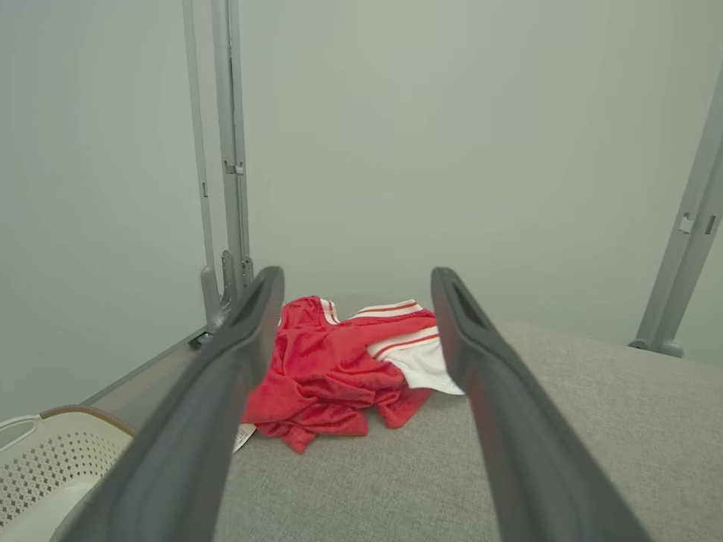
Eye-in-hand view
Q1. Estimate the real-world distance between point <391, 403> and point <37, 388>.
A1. 632 mm

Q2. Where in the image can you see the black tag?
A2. No black tag in this image

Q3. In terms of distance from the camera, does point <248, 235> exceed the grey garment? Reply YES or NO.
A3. Not in view

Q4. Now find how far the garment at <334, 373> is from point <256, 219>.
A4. 763 mm

